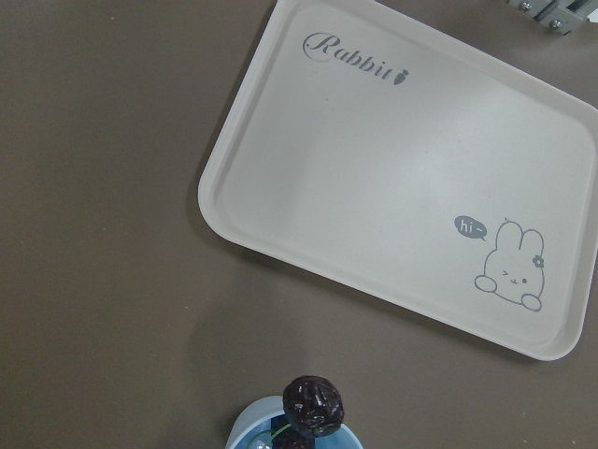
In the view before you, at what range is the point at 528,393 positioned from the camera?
32.8 cm

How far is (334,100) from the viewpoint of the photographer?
33.7 centimetres

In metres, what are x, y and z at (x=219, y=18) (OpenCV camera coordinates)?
(-0.061, -0.159, 0.332)

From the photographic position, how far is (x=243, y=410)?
0.941 feet

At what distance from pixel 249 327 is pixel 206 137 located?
0.453ft

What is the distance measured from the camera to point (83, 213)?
28.8 cm

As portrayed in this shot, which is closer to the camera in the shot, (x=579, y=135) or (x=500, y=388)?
(x=500, y=388)

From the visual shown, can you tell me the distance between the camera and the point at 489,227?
1.130 ft

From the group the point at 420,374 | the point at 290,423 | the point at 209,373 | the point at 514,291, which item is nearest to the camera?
the point at 290,423

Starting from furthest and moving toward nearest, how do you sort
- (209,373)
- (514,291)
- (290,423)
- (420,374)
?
(514,291) > (420,374) > (209,373) > (290,423)

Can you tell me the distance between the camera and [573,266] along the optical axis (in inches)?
13.92

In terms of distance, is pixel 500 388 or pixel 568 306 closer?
pixel 500 388

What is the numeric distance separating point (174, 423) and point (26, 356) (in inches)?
3.94

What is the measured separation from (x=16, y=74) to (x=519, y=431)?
1.442 feet

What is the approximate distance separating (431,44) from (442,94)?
43 mm

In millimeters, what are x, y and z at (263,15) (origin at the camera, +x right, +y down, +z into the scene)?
(-28, -165, 339)

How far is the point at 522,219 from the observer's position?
35.2cm

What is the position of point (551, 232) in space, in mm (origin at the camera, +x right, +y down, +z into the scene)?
(206, 4, 355)

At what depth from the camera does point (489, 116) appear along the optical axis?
36.2cm

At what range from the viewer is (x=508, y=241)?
34.6 centimetres

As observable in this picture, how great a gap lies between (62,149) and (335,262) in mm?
203

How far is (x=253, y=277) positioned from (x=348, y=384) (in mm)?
100
